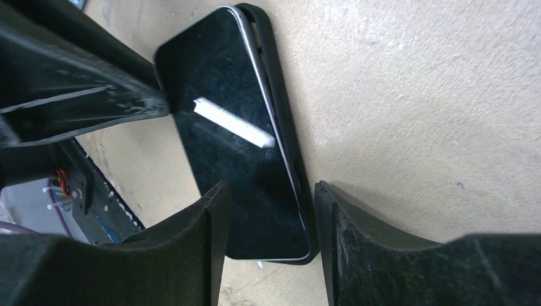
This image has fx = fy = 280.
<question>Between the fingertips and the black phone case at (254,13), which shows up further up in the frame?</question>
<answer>the black phone case at (254,13)</answer>
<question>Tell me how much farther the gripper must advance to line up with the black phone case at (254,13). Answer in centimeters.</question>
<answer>6.7cm</answer>
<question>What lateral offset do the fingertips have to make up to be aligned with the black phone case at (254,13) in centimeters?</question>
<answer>left by 1.0cm</answer>
